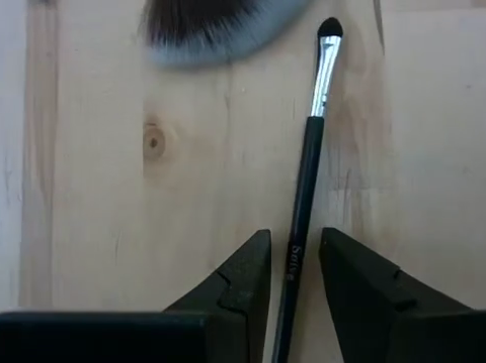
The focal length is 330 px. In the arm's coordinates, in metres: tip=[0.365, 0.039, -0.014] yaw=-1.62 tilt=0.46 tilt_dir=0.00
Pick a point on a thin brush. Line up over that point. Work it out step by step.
Thin brush: pixel (305, 162)
Going straight down, the gripper lands at: (297, 241)
Error right in the picture ≈ 0.003 m
Error up in the picture ≈ 0.027 m
Picture right, in the arm's axes = (cos(yaw), sin(yaw)) = (cos(-1.62), sin(-1.62)) = (-0.049, -0.999)
Picture up, in the arm's axes = (-sin(yaw), cos(yaw)) = (0.999, -0.049)
Move = error right × picture right + error up × picture up = 0.003 × (-0.049, -0.999) + 0.027 × (0.999, -0.049) = (0.027, -0.004) m
New position = tip + move = (0.365, 0.039) + (0.027, -0.004) = (0.392, 0.035) m
Distance to move = √(0.027² + (-0.004)²) = 0.027 m
Lined up already (within 0.02 m)? 0.027 ≥ 0.02, so no
